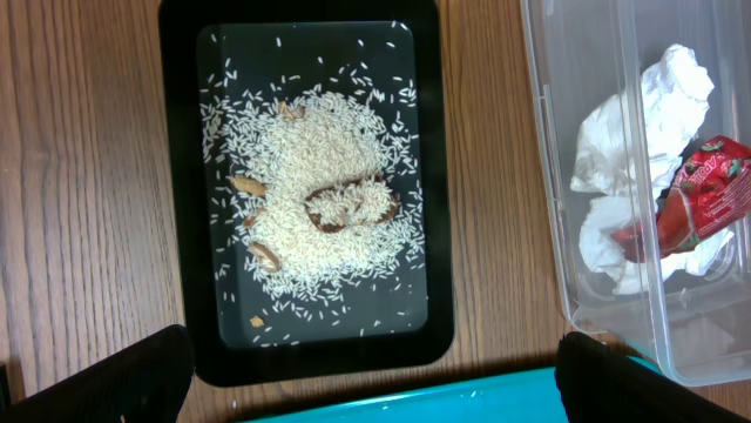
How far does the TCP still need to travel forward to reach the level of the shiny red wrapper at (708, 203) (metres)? 0.204 m ahead.
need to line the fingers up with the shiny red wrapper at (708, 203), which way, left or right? Right, that's it.
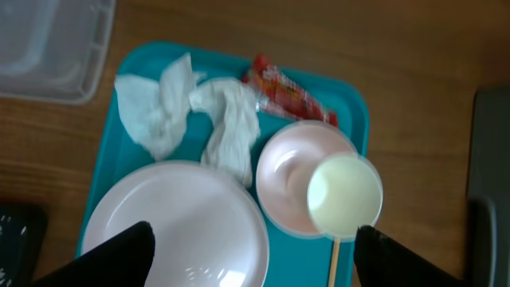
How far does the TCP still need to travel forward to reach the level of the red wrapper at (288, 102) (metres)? 0.221 m ahead.
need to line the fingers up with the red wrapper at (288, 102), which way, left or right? Right, that's it.
